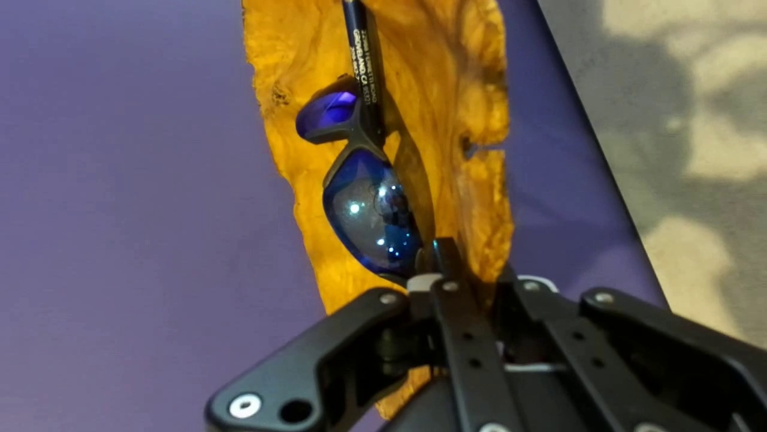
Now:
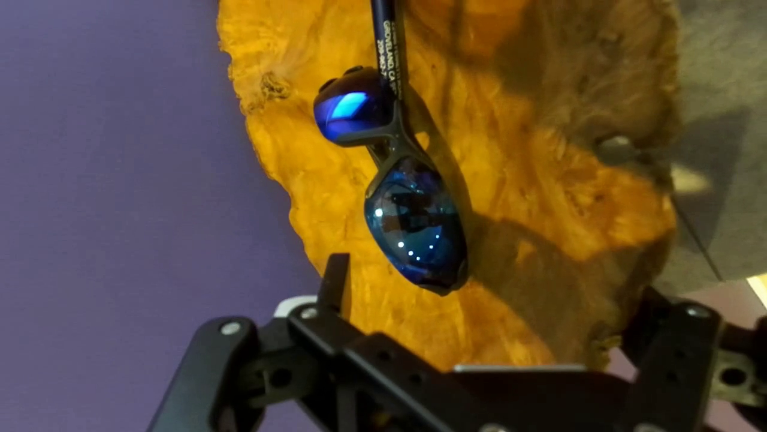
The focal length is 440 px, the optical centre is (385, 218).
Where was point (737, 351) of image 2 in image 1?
on the gripper
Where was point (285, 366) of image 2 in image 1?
on the gripper
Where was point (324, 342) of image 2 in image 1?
on the gripper
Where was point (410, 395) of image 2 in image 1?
on the gripper
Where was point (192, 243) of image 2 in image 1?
[547, 246]
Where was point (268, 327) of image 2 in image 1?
on the gripper
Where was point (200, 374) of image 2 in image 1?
on the gripper
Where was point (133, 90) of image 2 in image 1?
[510, 137]
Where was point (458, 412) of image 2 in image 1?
on the gripper
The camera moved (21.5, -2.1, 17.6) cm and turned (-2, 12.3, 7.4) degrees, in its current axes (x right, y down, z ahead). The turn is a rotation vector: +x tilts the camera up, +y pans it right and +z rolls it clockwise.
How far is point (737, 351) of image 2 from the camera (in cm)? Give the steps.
In image 1: it moves with the camera, so can't triangulate
Estimated depth ≈ 11.0 cm
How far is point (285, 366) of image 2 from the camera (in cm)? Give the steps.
In image 1: it moves with the camera, so can't triangulate
Estimated depth ≈ 11.3 cm
